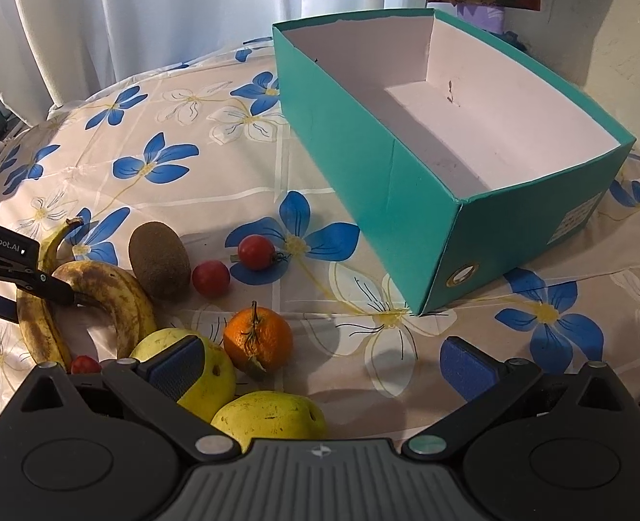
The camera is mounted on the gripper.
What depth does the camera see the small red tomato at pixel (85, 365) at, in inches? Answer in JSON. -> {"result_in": 8.0}
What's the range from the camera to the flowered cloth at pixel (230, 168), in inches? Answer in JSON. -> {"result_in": 13.4}
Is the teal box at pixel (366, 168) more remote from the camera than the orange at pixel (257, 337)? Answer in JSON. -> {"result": true}
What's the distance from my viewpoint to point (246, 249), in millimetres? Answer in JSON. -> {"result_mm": 260}
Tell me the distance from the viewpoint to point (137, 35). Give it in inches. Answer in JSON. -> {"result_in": 19.0}
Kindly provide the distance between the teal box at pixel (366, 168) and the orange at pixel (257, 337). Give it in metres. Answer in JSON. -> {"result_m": 0.127}
